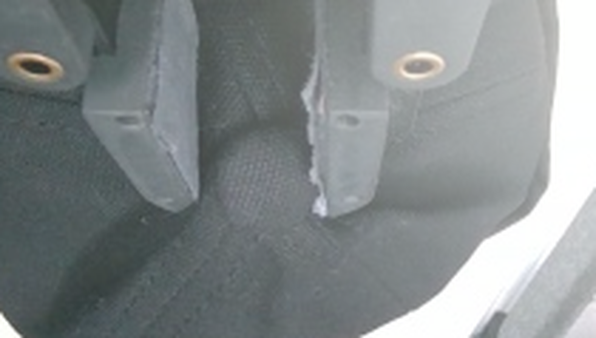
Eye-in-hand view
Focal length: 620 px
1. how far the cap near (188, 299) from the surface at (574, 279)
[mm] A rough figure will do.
roughly 1516 millimetres
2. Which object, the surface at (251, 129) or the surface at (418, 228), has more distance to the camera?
the surface at (418, 228)
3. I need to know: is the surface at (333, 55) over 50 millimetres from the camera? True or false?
true
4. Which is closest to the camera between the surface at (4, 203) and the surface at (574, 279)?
the surface at (4, 203)
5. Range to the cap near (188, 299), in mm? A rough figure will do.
roughly 128 millimetres
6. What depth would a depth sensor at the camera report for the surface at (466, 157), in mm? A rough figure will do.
roughly 127 millimetres
